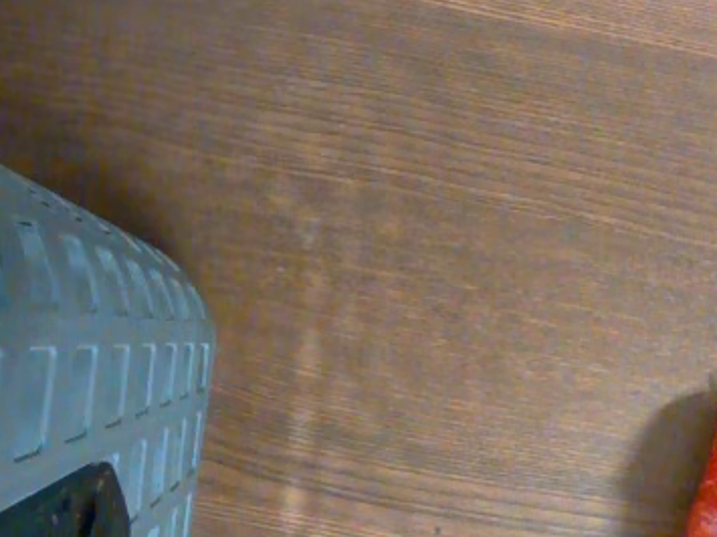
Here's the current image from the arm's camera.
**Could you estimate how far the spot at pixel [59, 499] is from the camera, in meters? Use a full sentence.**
Relative to the camera, the spot at pixel [59, 499] sits at a depth of 0.086 m.

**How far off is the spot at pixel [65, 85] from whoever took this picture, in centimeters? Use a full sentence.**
The spot at pixel [65, 85] lies at roughly 39.4 cm from the camera.

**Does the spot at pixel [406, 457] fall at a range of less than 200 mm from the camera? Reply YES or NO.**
NO

